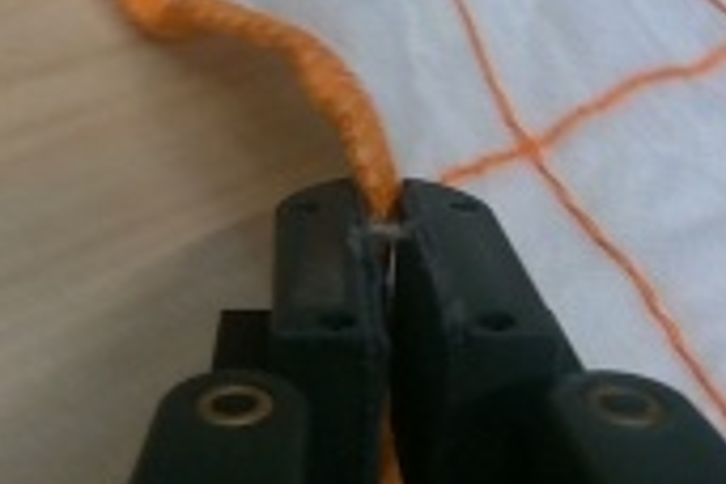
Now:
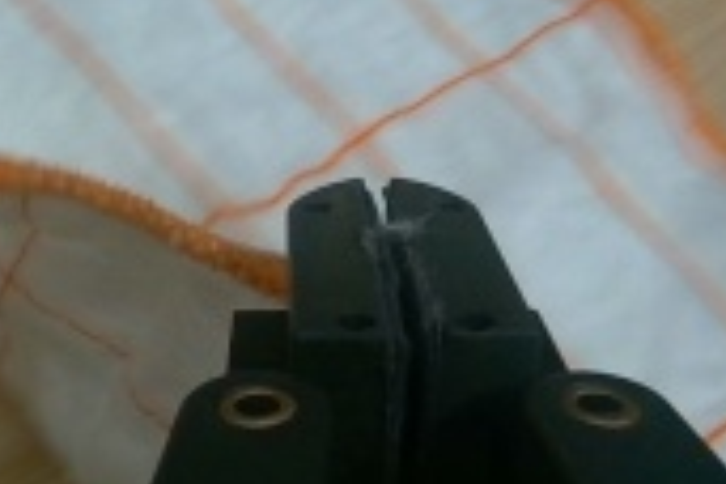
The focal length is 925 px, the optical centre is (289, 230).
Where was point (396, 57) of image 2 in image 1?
out of view
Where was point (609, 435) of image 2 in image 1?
on the gripper
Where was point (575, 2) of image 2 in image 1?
out of view
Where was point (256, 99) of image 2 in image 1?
out of view
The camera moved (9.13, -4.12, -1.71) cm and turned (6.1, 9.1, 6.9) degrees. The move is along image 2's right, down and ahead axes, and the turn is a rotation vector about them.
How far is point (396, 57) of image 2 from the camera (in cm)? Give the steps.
In image 1: out of view, so can't triangulate
Depth by eye: about 22.9 cm
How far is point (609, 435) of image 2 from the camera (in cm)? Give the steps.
In image 1: it moves with the camera, so can't triangulate
Depth by eye: about 7.0 cm
